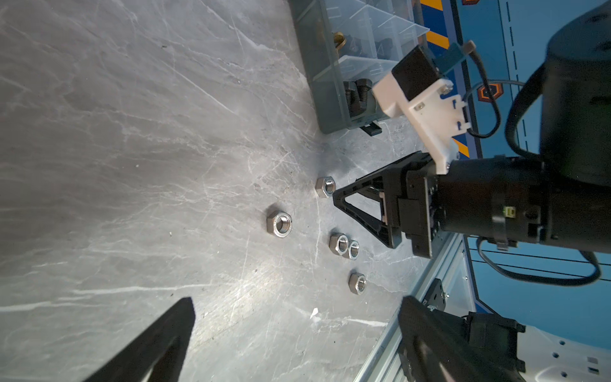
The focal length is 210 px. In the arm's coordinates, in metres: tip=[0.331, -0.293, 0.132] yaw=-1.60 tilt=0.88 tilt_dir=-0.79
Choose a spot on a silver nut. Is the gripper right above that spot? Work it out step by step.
Silver nut: at (278, 220)
Going straight down, the gripper lands at: (214, 265)
Offset right in the image ≈ 0.063 m
Offset up in the image ≈ 0.034 m
Image right, in the arm's axes = (cos(yaw), sin(yaw)) = (cos(-1.60), sin(-1.60)) = (-0.029, -1.000)
Image up, in the arm's axes = (-sin(yaw), cos(yaw)) = (1.000, -0.029)
Move = offset right · image right + offset up · image up = 0.063 · (-0.029, -1.000) + 0.034 · (1.000, -0.029) = (0.032, -0.064) m
Goal = tip + move = (0.331, -0.293) + (0.032, -0.064) = (0.363, -0.357) m
Length of the move = √(0.032² + (-0.064)²) = 0.072 m
Lined up (within 0.02 m)? 0.072 ≥ 0.02, so no
